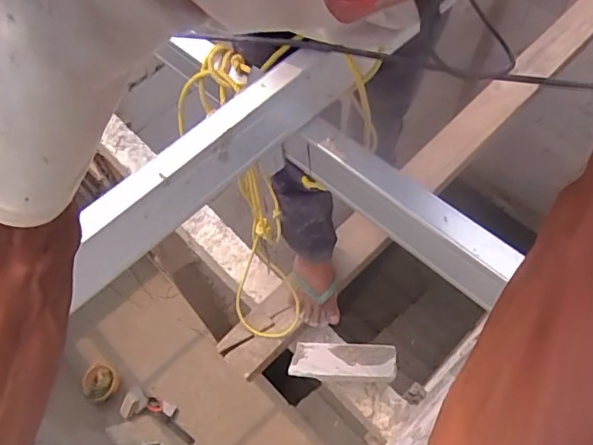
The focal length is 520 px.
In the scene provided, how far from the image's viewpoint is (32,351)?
32.7 cm

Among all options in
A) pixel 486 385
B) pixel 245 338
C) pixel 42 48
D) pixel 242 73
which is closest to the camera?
pixel 42 48

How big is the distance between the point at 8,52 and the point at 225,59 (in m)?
0.466

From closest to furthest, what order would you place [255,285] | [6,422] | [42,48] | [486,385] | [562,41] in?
1. [42,48]
2. [486,385]
3. [6,422]
4. [255,285]
5. [562,41]

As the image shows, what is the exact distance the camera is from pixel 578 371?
0.808 ft

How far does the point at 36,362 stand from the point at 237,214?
1.155 m

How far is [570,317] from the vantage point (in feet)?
0.852

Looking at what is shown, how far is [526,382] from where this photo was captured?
0.856 feet

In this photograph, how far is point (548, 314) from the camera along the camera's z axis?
270 mm

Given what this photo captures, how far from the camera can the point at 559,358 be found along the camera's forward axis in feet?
0.837

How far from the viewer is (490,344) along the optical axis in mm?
289

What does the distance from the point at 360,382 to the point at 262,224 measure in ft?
1.738

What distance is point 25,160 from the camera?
27.9 centimetres

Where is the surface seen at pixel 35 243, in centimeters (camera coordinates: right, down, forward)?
(-16.6, 1.3, 32.8)

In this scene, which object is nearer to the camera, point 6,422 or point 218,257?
point 6,422

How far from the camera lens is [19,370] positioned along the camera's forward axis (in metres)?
0.319

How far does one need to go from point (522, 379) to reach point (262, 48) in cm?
56.0

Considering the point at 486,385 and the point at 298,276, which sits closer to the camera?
the point at 486,385

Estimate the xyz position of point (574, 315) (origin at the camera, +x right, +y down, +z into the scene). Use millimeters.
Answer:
(139, 47, 259)

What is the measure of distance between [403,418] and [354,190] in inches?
31.60

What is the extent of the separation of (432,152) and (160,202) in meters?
1.064

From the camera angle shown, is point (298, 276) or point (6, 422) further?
point (298, 276)

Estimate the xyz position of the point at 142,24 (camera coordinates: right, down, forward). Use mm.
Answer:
(-85, -109, 284)
